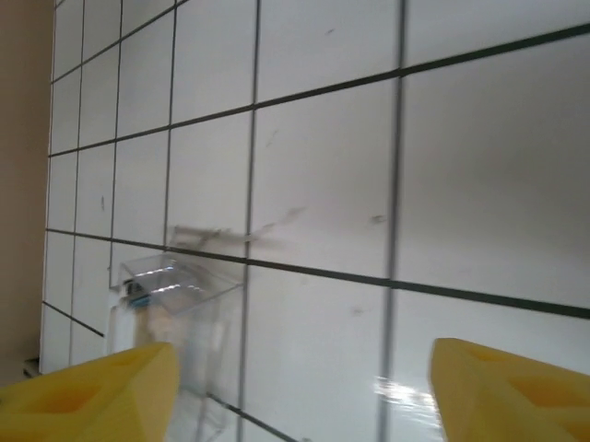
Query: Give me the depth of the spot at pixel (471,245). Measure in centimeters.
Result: Depth: 15.0 cm.
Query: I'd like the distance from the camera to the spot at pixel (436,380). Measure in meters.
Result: Maybe 0.089 m.
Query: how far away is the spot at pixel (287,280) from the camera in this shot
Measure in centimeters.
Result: Maybe 21.4 cm.
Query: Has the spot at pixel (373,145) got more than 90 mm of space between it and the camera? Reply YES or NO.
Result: YES
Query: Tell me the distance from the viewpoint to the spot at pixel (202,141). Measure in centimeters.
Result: Roughly 27.0 cm from the viewpoint.
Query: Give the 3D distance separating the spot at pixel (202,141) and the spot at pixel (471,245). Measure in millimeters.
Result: Around 198 mm.
